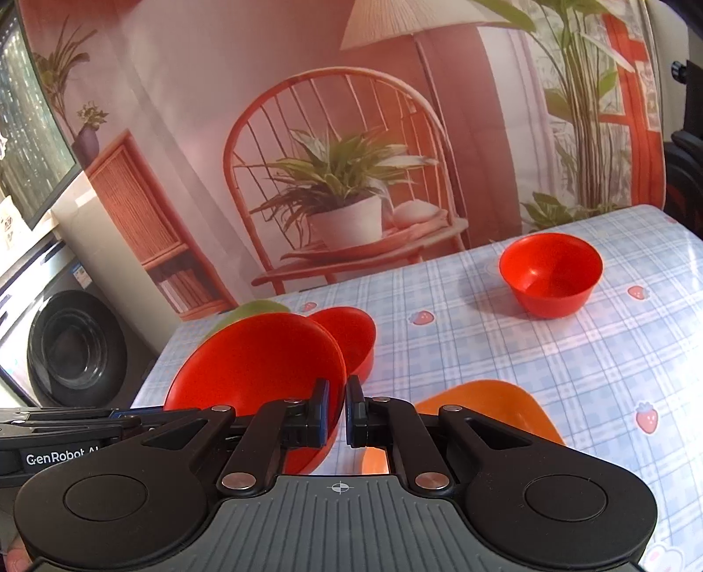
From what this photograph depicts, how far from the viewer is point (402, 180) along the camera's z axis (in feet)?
1.783

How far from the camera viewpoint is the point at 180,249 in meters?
0.672

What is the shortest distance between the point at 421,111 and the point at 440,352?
389 mm

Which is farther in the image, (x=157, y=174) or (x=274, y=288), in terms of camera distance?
(x=274, y=288)

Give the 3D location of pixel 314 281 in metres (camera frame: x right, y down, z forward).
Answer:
(-0.046, -0.055, 0.708)

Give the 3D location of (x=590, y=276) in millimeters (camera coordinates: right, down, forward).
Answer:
(269, -32, 269)

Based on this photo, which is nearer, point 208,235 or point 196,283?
point 208,235

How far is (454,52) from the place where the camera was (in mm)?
378

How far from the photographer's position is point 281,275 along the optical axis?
0.711 m

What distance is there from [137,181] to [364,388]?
2.015 feet

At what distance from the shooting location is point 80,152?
1.715 feet

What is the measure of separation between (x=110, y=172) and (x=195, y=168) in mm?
230

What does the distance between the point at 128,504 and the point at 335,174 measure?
1.873 ft

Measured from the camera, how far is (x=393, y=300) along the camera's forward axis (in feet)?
1.398

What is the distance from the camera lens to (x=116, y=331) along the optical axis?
1204 mm

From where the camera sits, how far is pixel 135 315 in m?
1.325

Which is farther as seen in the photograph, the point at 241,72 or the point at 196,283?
the point at 196,283

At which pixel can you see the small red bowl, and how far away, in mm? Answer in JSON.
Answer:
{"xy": [551, 273], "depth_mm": 328}

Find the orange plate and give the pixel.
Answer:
(479, 407)
